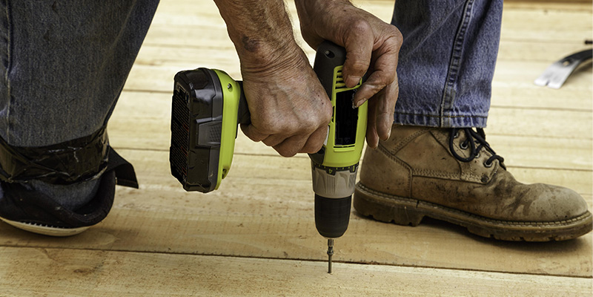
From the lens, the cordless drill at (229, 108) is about 100.0 cm away.
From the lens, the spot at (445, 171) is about 121.6 cm away.
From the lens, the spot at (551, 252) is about 118.0 cm away.
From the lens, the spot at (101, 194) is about 118.8 cm away.
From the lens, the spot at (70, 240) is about 116.9 cm away.
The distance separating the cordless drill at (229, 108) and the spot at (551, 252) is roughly 47.6 cm.
